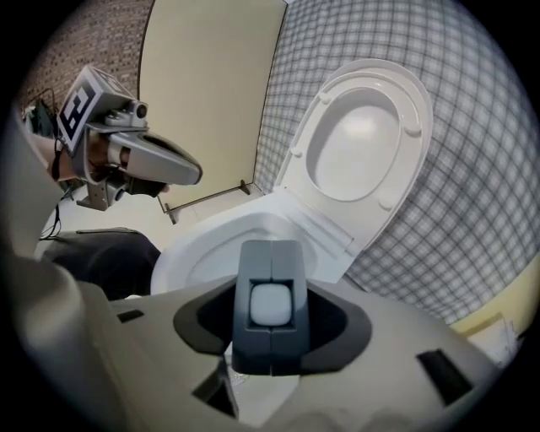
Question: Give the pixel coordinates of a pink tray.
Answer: There isn't a pink tray in this view.

Question: Give me the depth of the bowl seen at [207, 254]. Use cm.
Answer: The bowl seen at [207, 254] sits about 33.4cm away.

